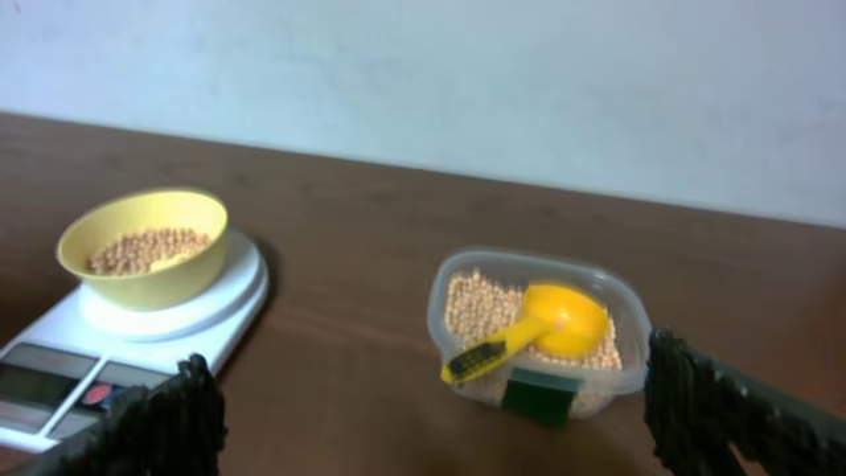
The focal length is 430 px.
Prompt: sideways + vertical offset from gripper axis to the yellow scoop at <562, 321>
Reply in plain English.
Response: Shift 105 mm to the right and 119 mm down.

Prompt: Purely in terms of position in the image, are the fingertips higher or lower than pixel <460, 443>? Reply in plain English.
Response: In the image, the fingertips appear higher than pixel <460, 443>.

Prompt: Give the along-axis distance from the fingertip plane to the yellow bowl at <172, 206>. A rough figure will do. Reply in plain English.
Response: The yellow bowl at <172, 206>: 286 mm.

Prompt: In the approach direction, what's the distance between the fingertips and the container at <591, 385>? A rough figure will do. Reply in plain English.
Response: Something like 133 mm.

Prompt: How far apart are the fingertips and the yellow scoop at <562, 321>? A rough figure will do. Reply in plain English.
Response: About 249 mm from the yellow scoop at <562, 321>.

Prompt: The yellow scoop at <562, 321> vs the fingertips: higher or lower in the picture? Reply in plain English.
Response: In the picture, the yellow scoop at <562, 321> appears higher than the fingertips.

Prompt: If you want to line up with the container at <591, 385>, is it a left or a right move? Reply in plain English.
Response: Should be right.

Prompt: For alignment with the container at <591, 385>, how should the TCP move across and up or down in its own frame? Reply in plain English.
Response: The alignment correction needed for the container at <591, 385> in the tool frame is 107 mm to the right and 124 mm down.

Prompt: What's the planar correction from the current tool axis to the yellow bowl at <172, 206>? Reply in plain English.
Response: To line the gripper up with the yellow bowl at <172, 206> in its own frame, it should move 223 mm to the left and 64 mm down.

